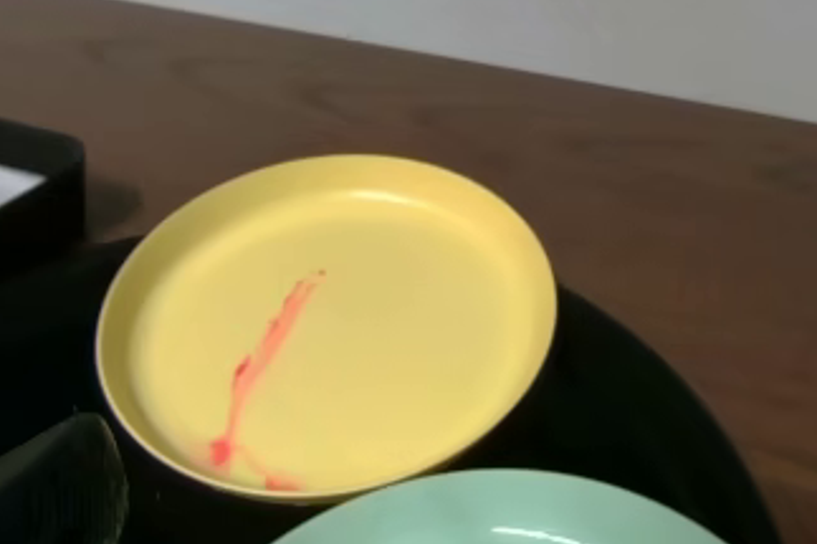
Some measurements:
sideways move to the yellow plate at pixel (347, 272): left 7 cm
remaining TCP advance to the yellow plate: 25 cm
